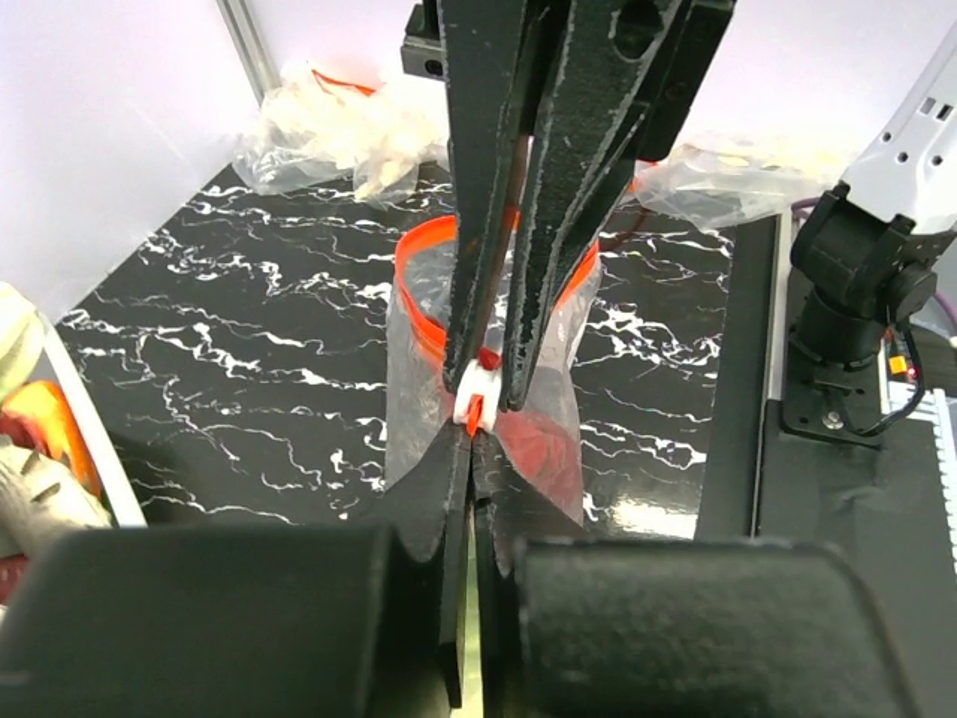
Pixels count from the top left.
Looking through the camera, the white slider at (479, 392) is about 13 cm away.
